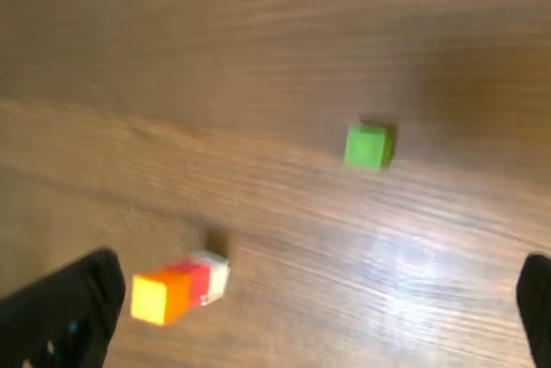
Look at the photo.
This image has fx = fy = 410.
[INFO] estimated width of the orange cube near [161, 288]: 0.040 m
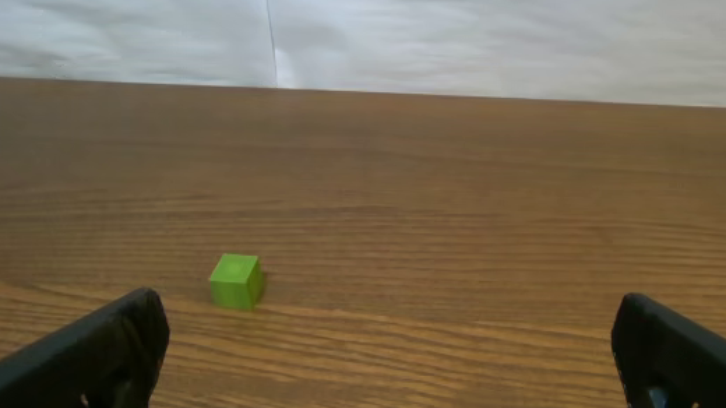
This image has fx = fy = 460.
[INFO] estimated width of the small green cube: 0.035 m
